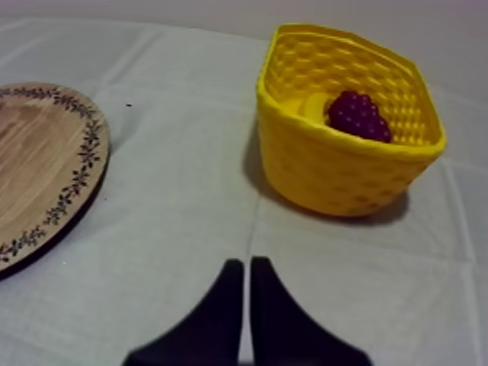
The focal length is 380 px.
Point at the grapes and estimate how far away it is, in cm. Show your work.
Location: (358, 115)
Endpoints: (328, 104), (388, 124)
Span in pixels = sqrt((388 - 328)^2 + (124 - 104)^2) = 63 px
Actual span ≈ 7.5 cm
Depth = focal length * actual span / span in pixels = 380 * 7.5 / 63 = 45.2 cm
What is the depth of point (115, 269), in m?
0.288
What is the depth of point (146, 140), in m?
0.400
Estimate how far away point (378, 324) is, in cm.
28.8
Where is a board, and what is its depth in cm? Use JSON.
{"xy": [11, 175], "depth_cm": 32.9}
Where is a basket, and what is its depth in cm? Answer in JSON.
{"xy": [343, 170], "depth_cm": 30.5}
